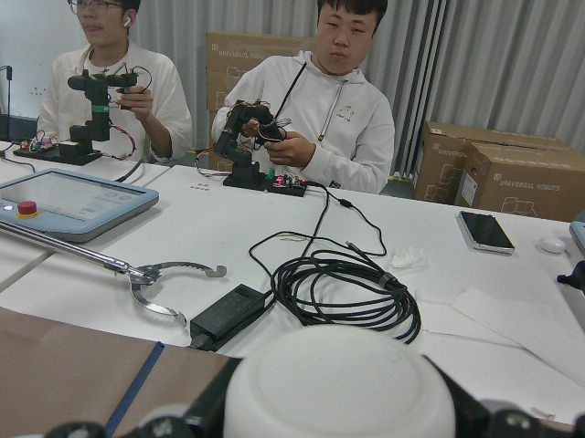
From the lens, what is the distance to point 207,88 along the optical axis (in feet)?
8.964

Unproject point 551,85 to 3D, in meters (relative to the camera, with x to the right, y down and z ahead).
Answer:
(1.745, -0.909, 2.872)

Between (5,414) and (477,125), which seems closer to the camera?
(5,414)

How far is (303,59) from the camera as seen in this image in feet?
4.514

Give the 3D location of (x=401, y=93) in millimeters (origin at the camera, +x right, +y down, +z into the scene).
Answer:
(757, -887, 3000)

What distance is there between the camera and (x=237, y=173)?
1030mm

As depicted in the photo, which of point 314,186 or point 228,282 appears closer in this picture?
point 228,282

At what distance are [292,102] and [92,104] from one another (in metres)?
0.577

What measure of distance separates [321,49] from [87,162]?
2.384ft

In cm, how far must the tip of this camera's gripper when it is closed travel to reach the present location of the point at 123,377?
30.6

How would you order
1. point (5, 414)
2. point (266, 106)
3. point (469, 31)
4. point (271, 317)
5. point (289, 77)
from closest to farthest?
point (5, 414), point (271, 317), point (266, 106), point (289, 77), point (469, 31)

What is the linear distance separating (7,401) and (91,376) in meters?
0.067

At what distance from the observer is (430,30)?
2.805 m

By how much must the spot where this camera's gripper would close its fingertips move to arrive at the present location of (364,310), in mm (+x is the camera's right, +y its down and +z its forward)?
(87, 72, 442)

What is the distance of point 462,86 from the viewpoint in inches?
115.77

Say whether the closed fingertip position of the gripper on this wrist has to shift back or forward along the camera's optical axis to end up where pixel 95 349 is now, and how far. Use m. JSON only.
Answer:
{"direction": "forward", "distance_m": 0.264}

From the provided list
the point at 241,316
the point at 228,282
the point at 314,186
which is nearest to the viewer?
the point at 241,316

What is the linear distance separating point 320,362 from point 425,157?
2.816 meters

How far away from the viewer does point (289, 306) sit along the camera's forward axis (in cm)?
62.0

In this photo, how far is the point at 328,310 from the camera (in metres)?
0.619

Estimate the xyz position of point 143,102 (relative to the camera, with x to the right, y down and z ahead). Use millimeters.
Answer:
(-420, -326, 1188)

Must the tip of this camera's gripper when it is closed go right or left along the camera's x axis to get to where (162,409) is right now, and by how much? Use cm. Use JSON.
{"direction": "left", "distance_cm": 12.7}

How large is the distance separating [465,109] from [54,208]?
9.423 feet

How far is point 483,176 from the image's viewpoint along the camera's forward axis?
94.33 inches

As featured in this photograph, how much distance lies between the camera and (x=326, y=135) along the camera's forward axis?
130.2cm

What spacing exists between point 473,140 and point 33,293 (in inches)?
103.04

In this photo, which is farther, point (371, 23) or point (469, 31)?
point (469, 31)
